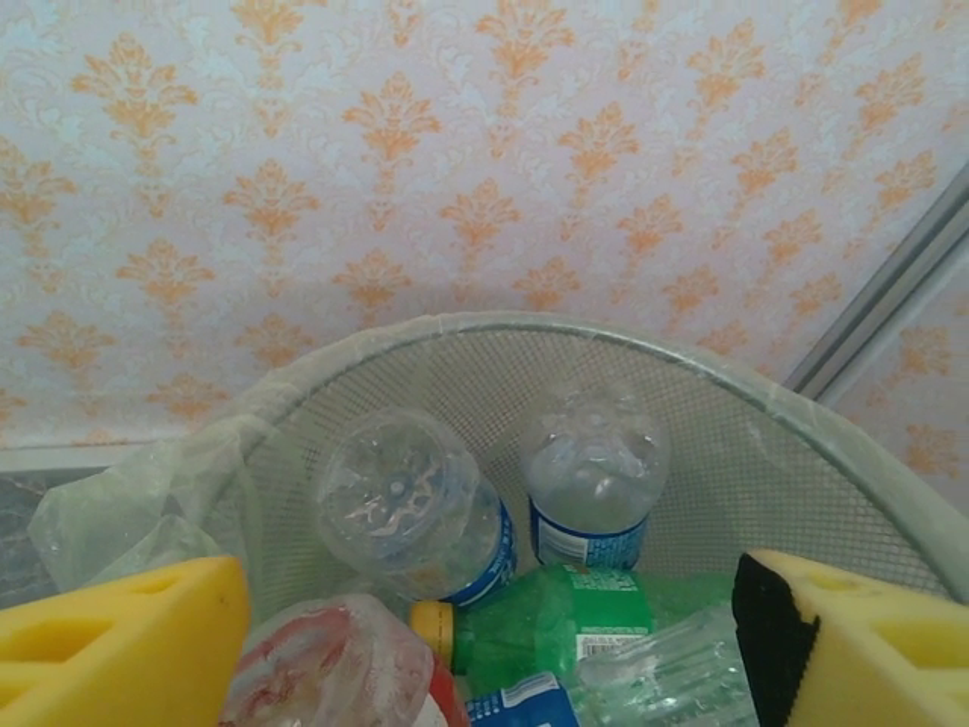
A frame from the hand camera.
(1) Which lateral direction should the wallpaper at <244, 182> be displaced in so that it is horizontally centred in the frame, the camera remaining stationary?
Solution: right
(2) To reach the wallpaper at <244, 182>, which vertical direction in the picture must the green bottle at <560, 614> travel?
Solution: up
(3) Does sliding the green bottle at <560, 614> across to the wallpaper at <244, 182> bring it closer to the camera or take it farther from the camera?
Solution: farther
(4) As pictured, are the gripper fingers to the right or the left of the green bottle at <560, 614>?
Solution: left
